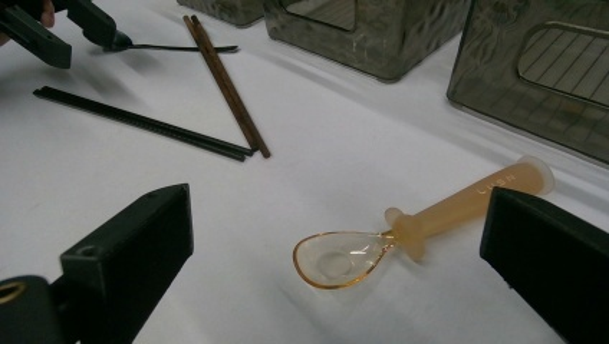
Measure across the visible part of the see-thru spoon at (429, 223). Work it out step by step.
Physical size ≈ 13.6 cm
Opposite edges: (299, 273), (553, 177)
Apparent size = √((553 − 299)² + (273 − 177)²) = 272 px
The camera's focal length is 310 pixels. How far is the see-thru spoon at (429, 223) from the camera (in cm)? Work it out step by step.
Distance from the camera = focal length × physical size / apparent size = 310 × 13.6 / 272 = 15.5 cm
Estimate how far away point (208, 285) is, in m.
0.147
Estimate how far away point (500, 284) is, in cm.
13.0
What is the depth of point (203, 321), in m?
0.136
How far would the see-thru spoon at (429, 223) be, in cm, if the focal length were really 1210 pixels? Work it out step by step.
Distance from the camera = focal length × physical size / apparent size = 1210 × 13.6 / 272 = 60.5 cm
